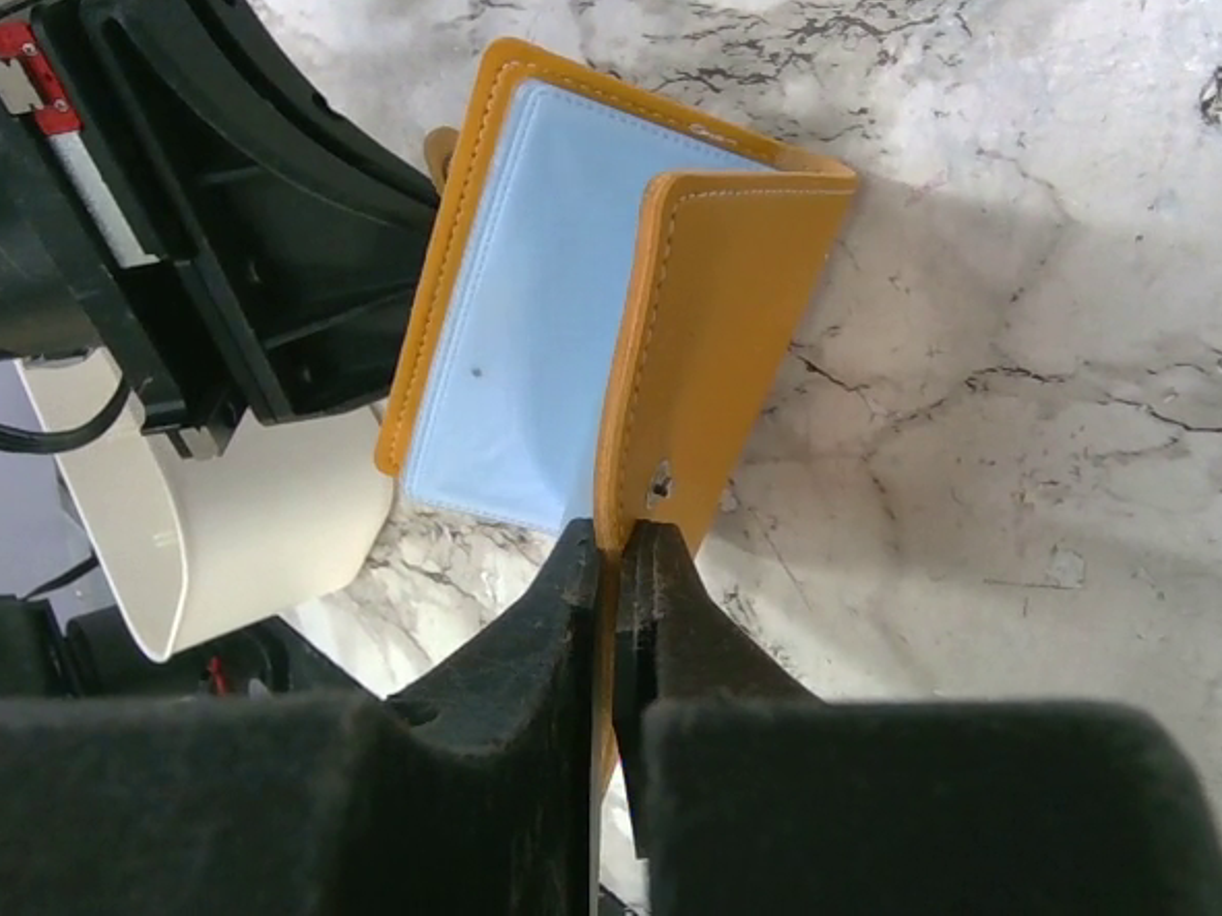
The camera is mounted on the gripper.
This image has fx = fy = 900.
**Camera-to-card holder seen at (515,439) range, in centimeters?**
about 16.3 cm

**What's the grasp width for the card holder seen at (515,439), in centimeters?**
about 7.0 cm

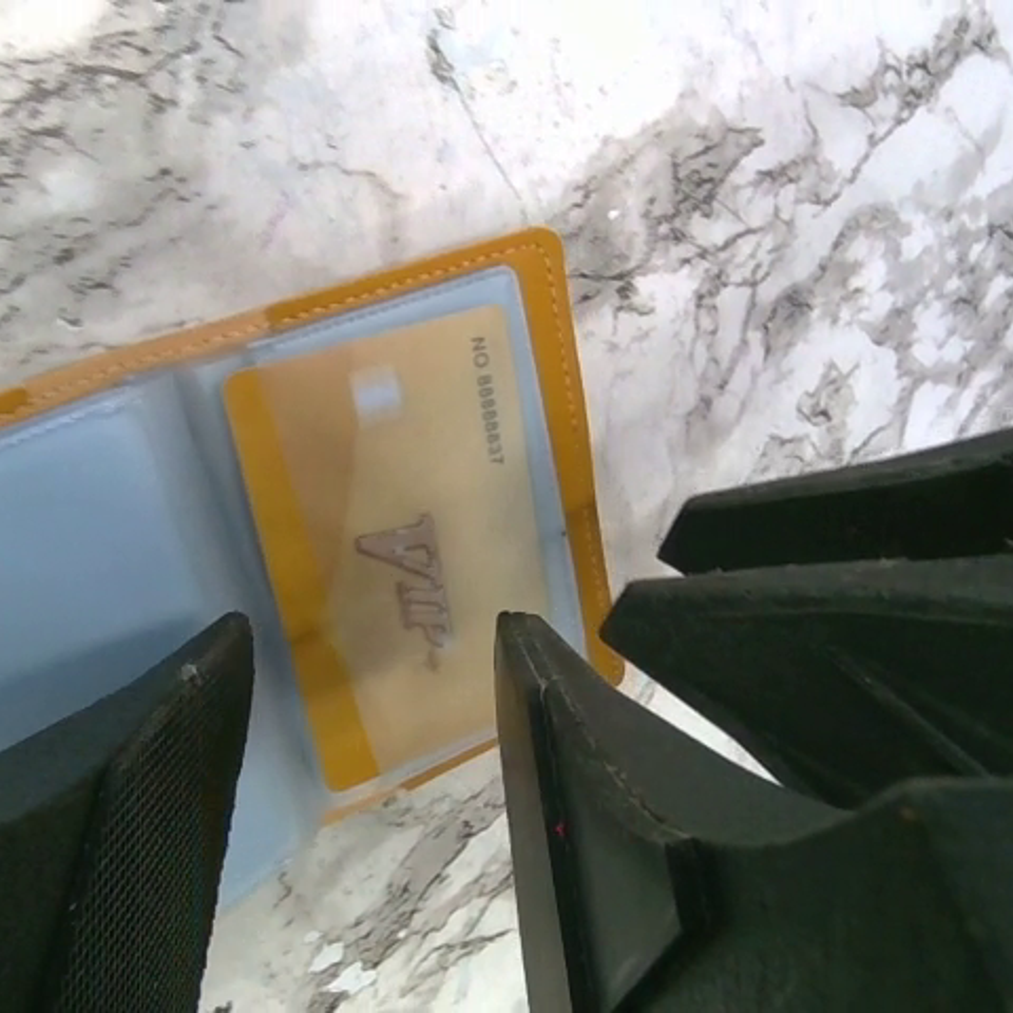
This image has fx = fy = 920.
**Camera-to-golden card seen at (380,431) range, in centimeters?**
about 16.2 cm

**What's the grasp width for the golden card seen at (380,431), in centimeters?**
about 5.4 cm

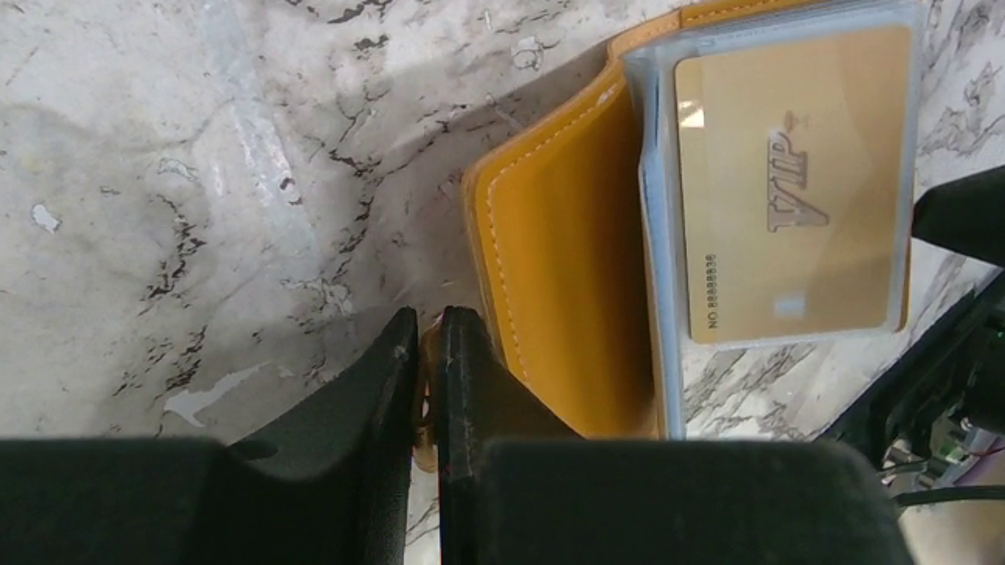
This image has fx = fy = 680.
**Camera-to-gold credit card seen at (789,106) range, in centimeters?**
about 15.7 cm

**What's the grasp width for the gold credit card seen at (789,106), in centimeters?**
about 5.8 cm

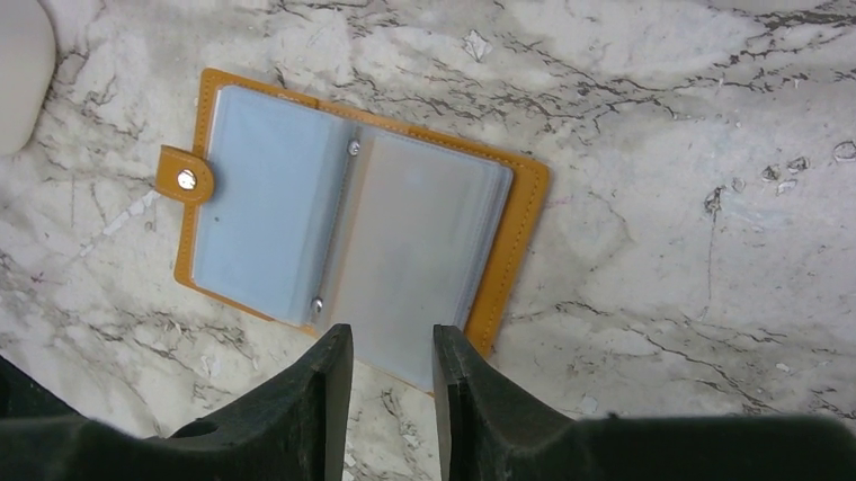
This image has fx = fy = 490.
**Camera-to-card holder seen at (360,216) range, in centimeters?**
about 19.8 cm

